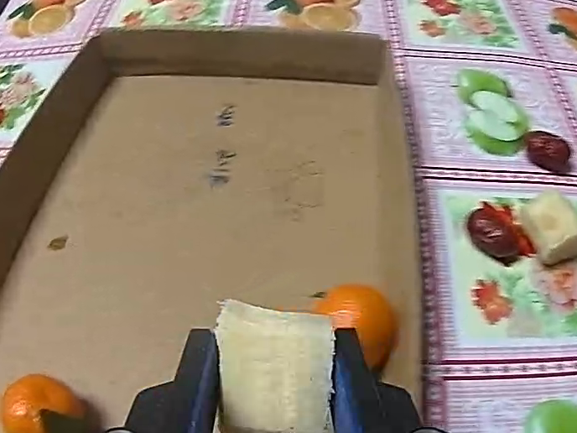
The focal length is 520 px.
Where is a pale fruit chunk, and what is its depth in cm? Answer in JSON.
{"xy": [276, 359], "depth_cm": 10.4}
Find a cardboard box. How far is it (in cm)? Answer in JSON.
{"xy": [187, 170], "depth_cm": 29.1}
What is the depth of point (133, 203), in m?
0.277
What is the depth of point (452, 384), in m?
0.208
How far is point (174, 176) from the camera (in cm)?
28.8
